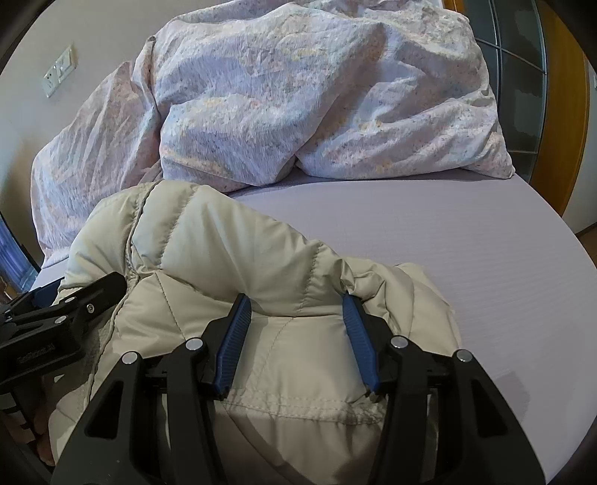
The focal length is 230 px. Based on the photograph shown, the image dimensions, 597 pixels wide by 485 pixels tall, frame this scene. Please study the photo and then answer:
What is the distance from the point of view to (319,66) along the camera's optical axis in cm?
20.9

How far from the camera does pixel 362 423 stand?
6.9 cm

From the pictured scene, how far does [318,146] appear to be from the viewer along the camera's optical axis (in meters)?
0.28

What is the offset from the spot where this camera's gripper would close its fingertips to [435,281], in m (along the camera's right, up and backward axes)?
(0.114, 0.004, -0.037)

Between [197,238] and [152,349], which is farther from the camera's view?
[197,238]

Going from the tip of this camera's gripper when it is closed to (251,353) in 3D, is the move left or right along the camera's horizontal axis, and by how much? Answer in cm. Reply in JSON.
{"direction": "left", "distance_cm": 2.4}

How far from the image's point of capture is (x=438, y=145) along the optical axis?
245 millimetres

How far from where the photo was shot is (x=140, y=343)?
3.33 inches

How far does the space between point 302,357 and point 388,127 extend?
0.27 metres

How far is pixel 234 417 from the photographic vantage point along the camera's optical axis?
0.07 metres

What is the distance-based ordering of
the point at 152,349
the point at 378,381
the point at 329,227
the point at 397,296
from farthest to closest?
the point at 329,227 → the point at 397,296 → the point at 152,349 → the point at 378,381

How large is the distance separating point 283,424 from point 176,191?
13.8 cm

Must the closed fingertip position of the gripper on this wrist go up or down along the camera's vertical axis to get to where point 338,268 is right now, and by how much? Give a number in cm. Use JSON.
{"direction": "up", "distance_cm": 2.3}

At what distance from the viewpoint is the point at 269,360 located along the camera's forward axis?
97mm

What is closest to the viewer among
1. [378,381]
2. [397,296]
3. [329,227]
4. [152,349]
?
[378,381]

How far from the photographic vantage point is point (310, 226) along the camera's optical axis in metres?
0.24

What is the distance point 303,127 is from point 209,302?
0.23 m

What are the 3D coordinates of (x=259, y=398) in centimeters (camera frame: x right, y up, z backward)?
(-1.6, -6.6, -8.0)

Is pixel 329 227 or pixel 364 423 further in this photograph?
pixel 329 227

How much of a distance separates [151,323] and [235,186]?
0.863ft

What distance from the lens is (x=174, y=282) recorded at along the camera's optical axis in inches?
4.37

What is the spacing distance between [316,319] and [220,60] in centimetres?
32.3

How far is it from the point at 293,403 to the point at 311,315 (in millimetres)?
51

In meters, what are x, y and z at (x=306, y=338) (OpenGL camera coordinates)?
(0.004, -0.048, -0.108)

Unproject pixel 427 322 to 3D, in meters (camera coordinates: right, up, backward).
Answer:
(0.064, -0.039, -0.096)

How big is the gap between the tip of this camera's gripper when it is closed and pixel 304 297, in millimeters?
15

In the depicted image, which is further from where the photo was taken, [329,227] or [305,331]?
[329,227]
